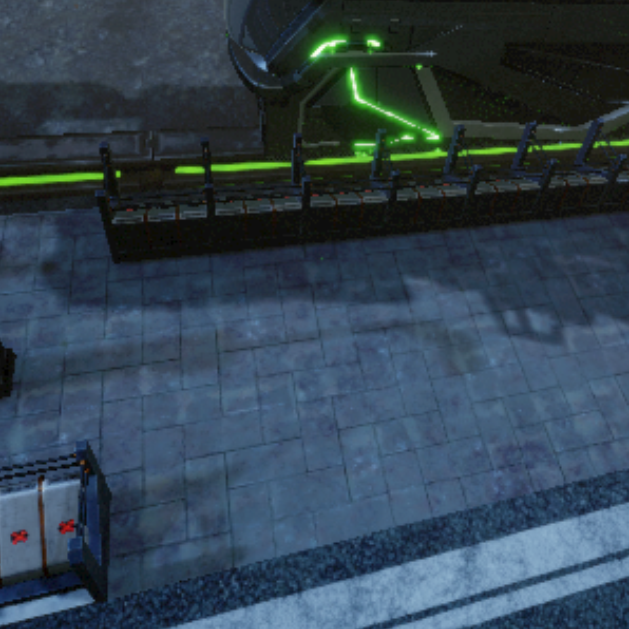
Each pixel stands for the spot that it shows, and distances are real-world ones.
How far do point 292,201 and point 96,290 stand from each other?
265 centimetres

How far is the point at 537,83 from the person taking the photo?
9623 millimetres

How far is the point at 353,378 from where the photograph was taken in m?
8.72

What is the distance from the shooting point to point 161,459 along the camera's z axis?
26.8 feet

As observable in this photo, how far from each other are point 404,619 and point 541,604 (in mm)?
1445

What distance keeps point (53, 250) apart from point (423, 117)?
5534 millimetres

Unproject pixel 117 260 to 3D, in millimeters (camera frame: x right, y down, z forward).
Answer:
(-2470, -789, 9523)

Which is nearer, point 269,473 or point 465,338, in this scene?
point 269,473

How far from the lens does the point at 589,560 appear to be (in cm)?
758

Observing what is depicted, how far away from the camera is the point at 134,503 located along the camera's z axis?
7933 mm

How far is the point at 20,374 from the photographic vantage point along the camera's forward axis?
28.5 ft

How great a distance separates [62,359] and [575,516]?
6183 millimetres

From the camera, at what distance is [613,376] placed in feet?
28.8

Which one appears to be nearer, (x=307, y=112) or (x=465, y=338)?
(x=465, y=338)

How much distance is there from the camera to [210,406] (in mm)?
8511

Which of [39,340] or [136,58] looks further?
[136,58]

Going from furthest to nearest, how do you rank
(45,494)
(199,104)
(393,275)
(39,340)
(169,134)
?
(199,104) > (169,134) > (393,275) > (39,340) > (45,494)

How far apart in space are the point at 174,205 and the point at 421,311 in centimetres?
347

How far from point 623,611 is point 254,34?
862 centimetres

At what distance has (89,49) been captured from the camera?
44.9ft

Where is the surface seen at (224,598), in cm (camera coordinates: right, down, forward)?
(-75, 265, 745)

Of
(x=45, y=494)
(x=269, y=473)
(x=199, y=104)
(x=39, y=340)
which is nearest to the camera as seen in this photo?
(x=45, y=494)

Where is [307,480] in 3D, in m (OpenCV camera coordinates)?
(0.00, 1.75, 8.05)
